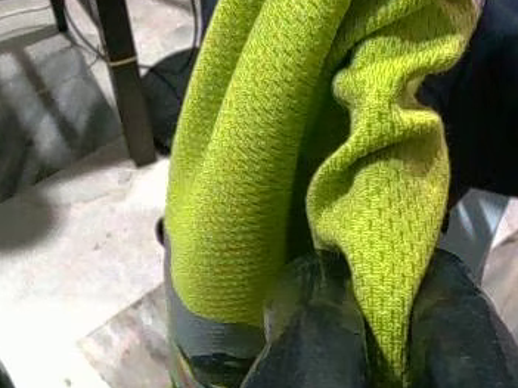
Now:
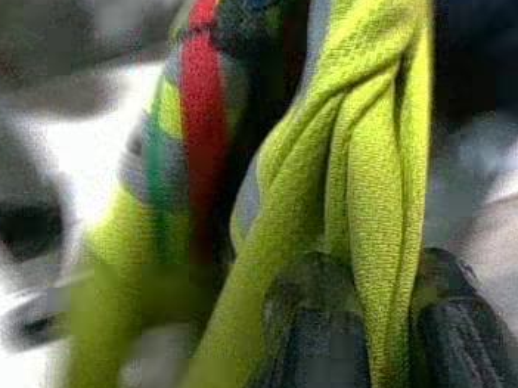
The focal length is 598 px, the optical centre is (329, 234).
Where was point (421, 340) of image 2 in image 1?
on the gripper
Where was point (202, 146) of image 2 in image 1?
moved
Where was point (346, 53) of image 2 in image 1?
moved
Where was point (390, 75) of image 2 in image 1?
moved
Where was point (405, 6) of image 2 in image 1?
moved
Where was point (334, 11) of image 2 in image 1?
moved
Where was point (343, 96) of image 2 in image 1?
moved
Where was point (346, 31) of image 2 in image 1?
moved
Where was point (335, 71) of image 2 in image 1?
moved
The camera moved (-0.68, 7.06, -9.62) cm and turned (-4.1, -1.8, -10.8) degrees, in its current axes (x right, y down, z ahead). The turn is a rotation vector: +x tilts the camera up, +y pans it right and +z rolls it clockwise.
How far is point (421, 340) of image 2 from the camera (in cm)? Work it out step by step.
Match in image 1: it moves with the camera, so can't triangulate
Depth by eye ≈ 7.2 cm
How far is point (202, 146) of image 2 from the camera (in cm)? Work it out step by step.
Match in image 1: it moved, so can't triangulate
Depth by eye ≈ 14.0 cm
